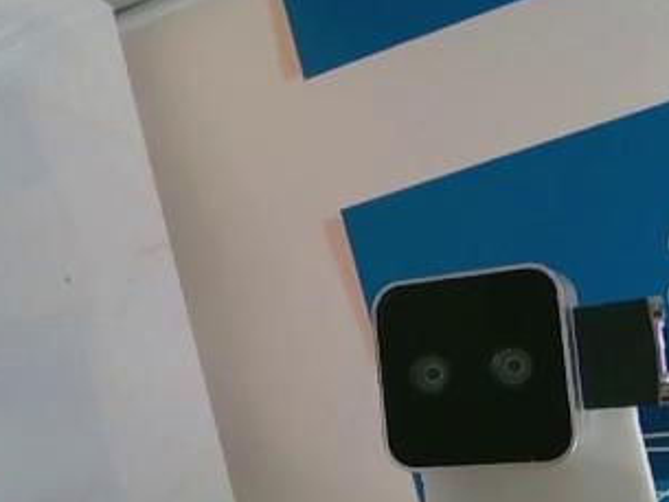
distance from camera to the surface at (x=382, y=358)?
about 19.0 cm
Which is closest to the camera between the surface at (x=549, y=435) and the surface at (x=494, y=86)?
the surface at (x=549, y=435)
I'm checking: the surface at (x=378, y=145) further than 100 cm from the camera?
no
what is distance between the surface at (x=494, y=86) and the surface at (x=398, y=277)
about 16.2 cm
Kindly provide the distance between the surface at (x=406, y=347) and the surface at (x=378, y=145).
about 50.8 cm
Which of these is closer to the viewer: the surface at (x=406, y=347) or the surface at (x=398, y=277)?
the surface at (x=406, y=347)
